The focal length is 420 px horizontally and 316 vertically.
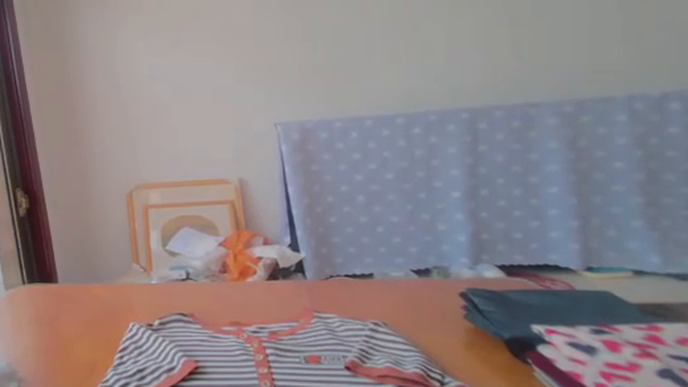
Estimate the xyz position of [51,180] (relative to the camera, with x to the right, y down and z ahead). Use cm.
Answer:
(-124.0, -6.0, 157.5)

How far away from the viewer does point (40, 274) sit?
4.630ft

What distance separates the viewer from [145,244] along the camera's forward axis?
1.680 meters

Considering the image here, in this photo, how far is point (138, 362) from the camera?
24.22 inches

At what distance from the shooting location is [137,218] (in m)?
1.658

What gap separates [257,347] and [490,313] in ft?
1.203

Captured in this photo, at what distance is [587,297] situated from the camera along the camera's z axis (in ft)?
2.859

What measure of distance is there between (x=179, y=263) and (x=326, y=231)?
57.4 cm

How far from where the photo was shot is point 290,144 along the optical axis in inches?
60.52

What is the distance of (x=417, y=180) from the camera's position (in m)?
1.720

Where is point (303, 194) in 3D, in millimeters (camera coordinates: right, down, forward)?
(-140, 9, 1573)

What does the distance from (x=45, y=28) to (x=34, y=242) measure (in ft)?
4.201

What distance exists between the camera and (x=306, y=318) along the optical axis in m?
0.856

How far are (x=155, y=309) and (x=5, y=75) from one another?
3.999 feet

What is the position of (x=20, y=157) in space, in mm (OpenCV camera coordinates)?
(-1146, -169, 1263)

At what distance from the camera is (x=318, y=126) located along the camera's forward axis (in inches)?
61.30
